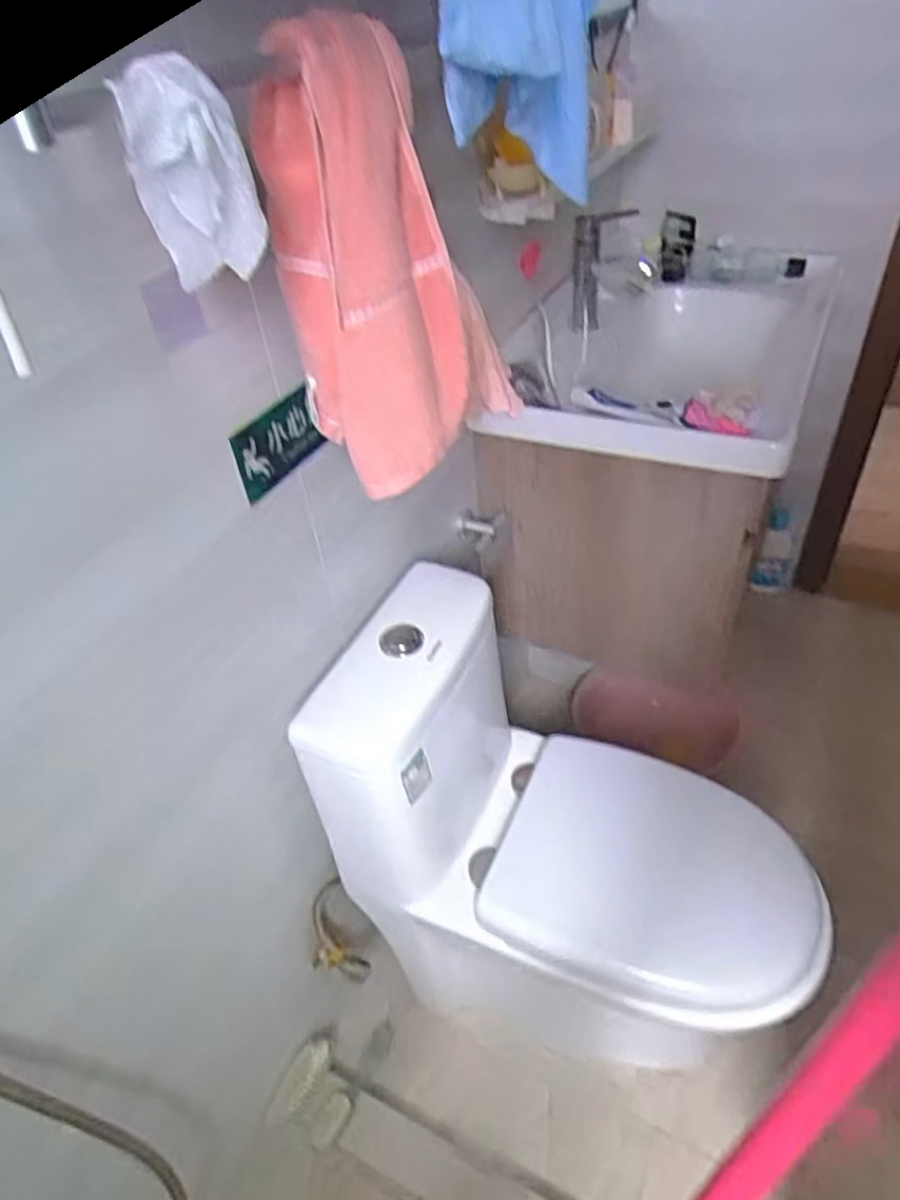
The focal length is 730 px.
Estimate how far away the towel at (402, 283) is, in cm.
60.7
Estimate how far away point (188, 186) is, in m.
0.419
